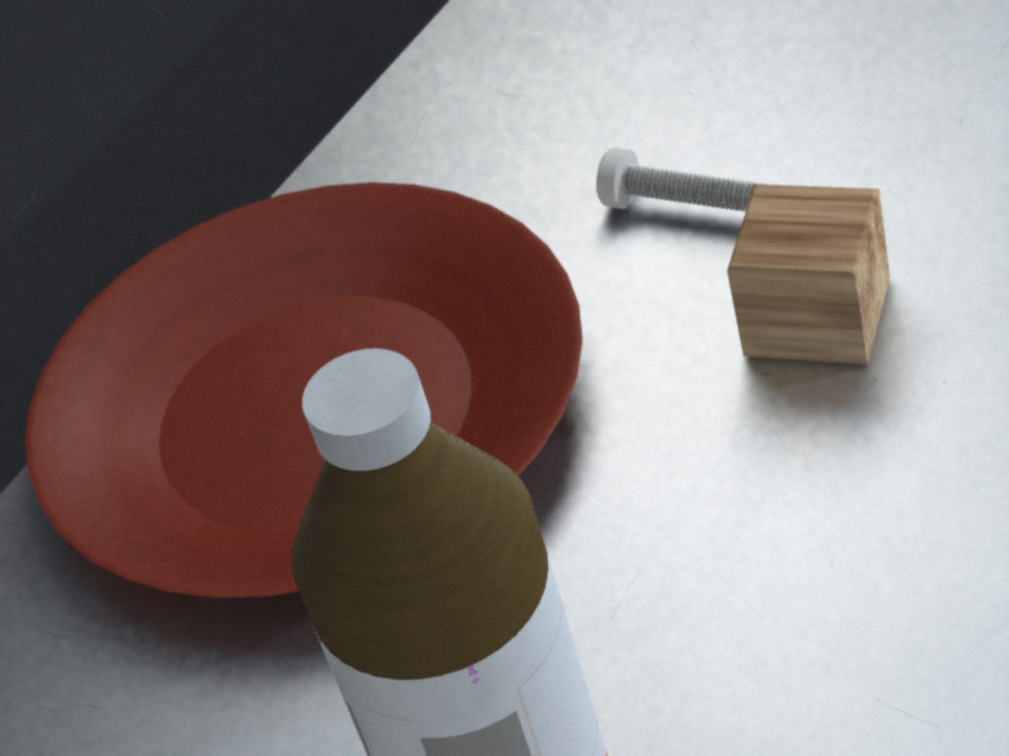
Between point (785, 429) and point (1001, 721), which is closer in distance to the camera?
point (1001, 721)

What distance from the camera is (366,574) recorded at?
1.975 feet

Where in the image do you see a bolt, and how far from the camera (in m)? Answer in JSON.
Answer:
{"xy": [664, 184], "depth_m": 0.884}

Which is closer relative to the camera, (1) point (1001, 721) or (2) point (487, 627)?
(2) point (487, 627)

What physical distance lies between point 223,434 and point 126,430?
0.119 ft

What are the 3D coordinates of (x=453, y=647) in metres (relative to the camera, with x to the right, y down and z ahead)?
(-0.013, 0.070, 0.610)

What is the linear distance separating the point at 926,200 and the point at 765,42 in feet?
0.40

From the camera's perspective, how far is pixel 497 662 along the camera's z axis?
0.62m

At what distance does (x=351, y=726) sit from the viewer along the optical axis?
0.75 meters

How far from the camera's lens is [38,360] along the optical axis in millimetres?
1133

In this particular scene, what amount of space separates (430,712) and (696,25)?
43.0 centimetres

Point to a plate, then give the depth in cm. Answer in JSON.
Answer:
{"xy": [233, 352], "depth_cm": 88.4}

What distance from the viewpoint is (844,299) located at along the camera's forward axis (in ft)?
2.61

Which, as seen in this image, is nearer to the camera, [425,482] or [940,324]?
[425,482]

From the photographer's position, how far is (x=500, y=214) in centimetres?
88.0

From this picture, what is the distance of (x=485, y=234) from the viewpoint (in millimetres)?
879

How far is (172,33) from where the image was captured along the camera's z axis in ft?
3.78

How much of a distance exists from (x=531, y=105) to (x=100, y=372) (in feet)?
0.69

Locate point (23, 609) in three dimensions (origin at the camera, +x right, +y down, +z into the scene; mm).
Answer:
(-167, 81, 819)
